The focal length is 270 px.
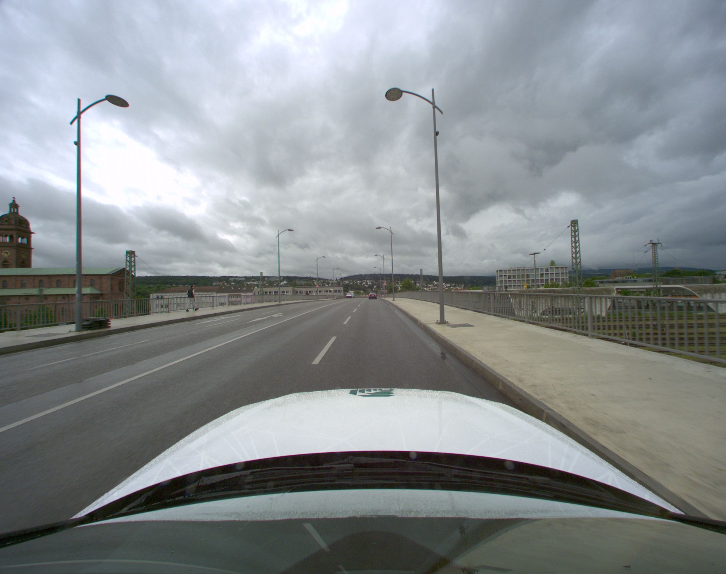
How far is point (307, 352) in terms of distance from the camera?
22.3 feet

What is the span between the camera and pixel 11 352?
7.62m

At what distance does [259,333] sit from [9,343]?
23.8 ft

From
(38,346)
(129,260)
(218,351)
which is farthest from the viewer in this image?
(129,260)

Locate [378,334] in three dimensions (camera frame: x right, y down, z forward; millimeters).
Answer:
(347, 1637, 9209)

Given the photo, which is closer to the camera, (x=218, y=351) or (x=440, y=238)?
(x=218, y=351)

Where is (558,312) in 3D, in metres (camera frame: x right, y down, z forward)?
(5.02, 0.70, 7.18)

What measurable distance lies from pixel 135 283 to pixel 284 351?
24157mm

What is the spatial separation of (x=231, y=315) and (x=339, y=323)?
854 cm

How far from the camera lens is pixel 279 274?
105 ft

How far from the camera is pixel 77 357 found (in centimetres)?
698

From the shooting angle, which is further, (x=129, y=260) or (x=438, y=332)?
(x=129, y=260)

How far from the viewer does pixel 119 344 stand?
853 centimetres

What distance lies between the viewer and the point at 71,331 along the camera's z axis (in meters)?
9.92

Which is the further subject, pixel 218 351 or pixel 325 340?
pixel 325 340

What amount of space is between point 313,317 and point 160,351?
7.66 meters

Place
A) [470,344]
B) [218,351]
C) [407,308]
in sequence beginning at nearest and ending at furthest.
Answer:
[470,344] → [218,351] → [407,308]

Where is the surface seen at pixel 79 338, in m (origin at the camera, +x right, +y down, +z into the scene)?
(-9.97, 1.81, 9.38)

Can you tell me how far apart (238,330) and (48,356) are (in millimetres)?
4729

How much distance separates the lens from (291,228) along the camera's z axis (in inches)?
1260

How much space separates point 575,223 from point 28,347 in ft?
104

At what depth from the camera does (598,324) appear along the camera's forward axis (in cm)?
591

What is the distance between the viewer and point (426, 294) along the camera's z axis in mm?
24534
